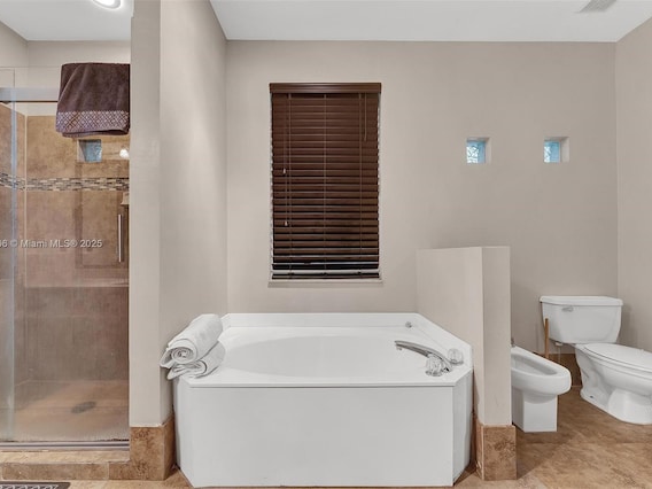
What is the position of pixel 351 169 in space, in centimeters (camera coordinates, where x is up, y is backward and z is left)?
(55, -275, -19)

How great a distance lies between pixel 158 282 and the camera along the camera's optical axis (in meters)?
1.66

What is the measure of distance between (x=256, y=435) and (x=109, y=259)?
1.07 meters

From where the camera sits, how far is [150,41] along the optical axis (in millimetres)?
1658

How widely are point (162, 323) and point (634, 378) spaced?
2547mm

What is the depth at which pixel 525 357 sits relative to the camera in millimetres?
2355

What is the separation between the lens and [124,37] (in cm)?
228

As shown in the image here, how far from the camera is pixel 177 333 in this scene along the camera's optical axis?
6.02ft

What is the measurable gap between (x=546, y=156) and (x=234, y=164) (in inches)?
91.2

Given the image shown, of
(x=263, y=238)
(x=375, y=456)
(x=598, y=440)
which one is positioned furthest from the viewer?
(x=263, y=238)

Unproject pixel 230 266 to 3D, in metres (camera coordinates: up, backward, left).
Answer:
(-0.16, -2.72, 0.69)

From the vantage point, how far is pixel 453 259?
2.02 m

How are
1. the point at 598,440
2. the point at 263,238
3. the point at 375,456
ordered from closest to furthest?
the point at 375,456, the point at 598,440, the point at 263,238

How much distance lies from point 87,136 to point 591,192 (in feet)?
10.7

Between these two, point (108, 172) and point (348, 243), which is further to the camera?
point (348, 243)

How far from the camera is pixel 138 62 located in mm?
1656

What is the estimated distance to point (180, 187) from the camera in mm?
1872

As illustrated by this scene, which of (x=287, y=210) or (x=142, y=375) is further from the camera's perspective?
(x=287, y=210)

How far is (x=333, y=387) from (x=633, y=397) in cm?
195

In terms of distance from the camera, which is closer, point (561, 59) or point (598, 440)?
point (598, 440)

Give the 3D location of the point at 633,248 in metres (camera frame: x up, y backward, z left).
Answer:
(-0.03, -2.69, -2.17)

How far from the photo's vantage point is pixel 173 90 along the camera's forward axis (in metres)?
1.79

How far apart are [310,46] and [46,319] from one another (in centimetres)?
236
